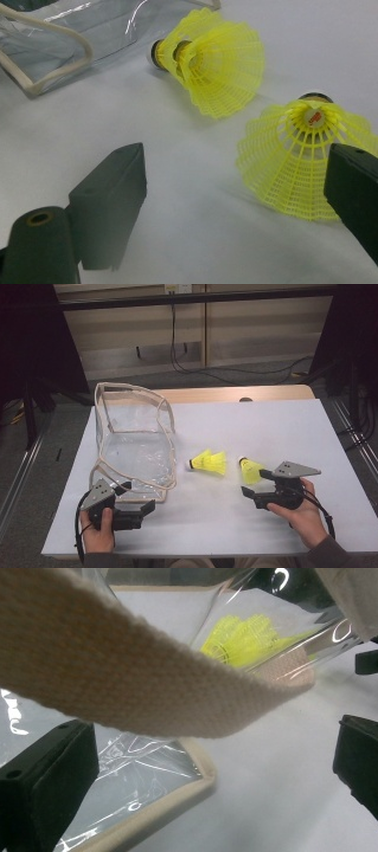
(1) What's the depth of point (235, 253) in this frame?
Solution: approx. 0.123 m
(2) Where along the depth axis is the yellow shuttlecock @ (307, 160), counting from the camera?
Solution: approx. 0.146 m
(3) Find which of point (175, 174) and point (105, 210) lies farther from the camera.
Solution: point (175, 174)
